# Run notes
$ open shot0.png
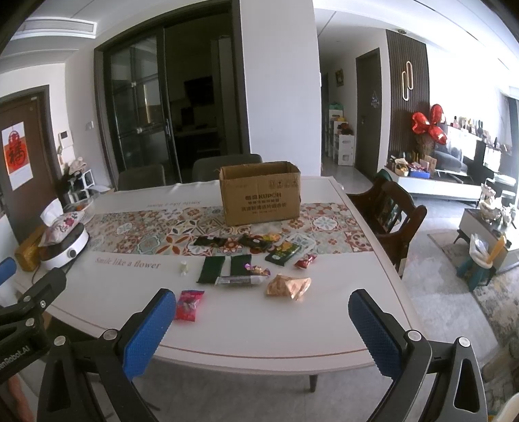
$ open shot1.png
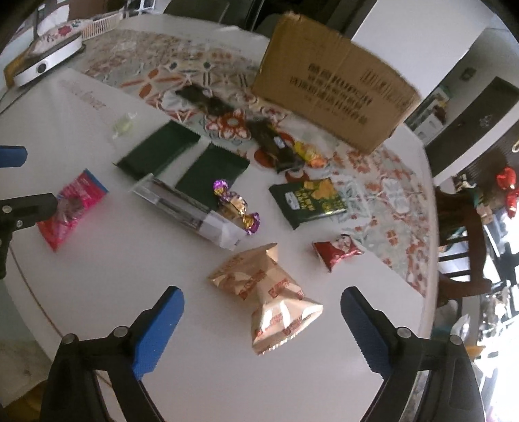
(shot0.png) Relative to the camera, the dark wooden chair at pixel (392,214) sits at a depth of 0.727 metres.
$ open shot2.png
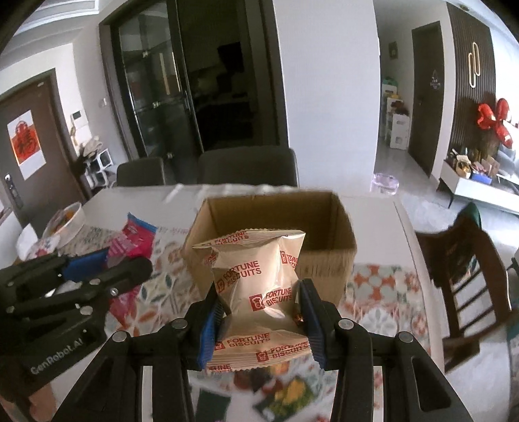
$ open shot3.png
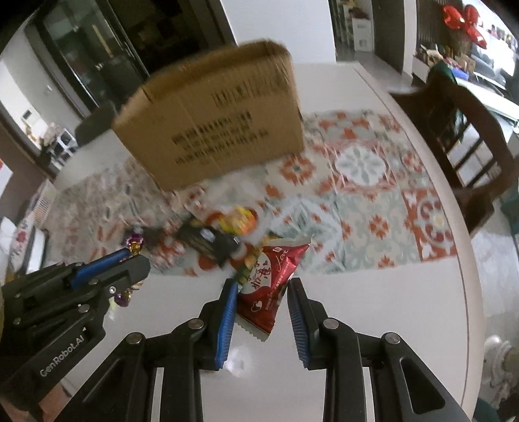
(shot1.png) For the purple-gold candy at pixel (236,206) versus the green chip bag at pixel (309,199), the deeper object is the green chip bag.
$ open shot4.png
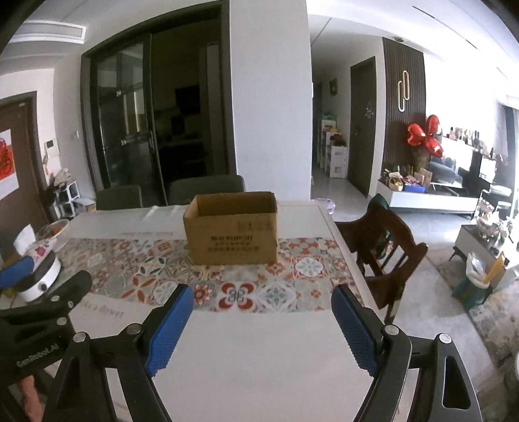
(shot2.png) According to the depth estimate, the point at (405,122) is 2.522 metres from the camera.
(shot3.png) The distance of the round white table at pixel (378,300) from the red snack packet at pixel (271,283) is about 0.142 metres.
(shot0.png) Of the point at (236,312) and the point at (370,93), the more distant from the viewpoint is the point at (370,93).
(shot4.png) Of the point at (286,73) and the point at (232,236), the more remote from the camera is the point at (286,73).
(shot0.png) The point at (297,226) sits 0.621 metres from the camera.
